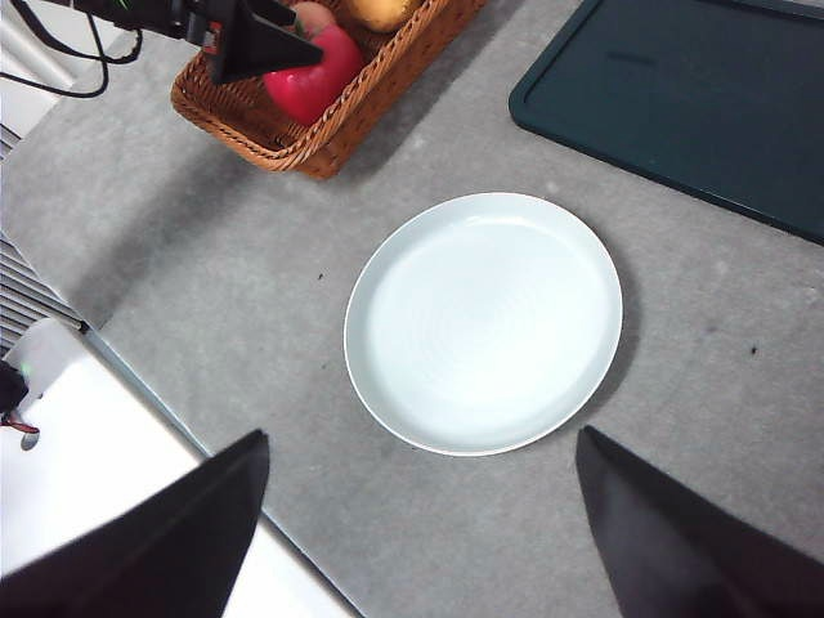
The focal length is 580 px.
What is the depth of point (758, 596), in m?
0.067
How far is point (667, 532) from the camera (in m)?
0.085
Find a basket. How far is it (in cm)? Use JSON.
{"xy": [236, 112], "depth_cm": 56.0}
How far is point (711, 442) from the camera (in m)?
0.317
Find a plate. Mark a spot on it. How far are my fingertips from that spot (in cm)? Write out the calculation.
Where the fingertips would meet: at (426, 446), depth ≈ 12.3 cm
Plate: at (482, 327), depth ≈ 38.8 cm
Ahead = object depth - fingertip depth = 38.8 - 12.3 = 26.5 cm
Right of the fingertips ≈ 3.9 cm
Down from the fingertips ≈ -1.6 cm
Distance = √(ahead² + right² + down²) = √(26.5² + 3.9² + (-1.6)²) = 26.8 cm
